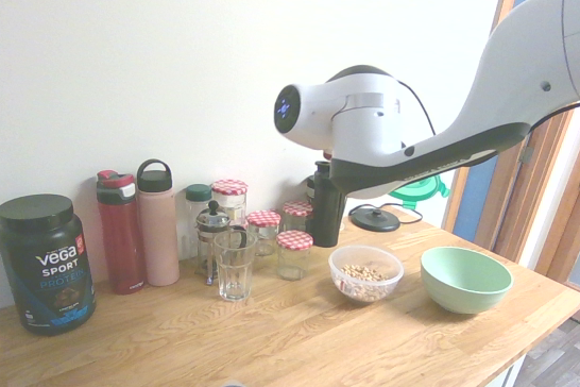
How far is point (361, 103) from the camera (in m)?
0.560
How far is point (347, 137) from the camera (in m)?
0.568
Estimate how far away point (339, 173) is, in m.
0.575
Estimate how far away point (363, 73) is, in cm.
56.3
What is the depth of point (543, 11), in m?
0.385
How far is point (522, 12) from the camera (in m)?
0.404
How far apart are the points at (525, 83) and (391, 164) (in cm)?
17.1
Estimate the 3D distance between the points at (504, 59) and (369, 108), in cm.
17.9
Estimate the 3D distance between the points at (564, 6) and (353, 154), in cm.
26.4
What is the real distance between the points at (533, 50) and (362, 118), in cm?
21.3
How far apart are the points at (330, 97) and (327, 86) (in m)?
0.019
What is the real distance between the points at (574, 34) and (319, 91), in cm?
30.1
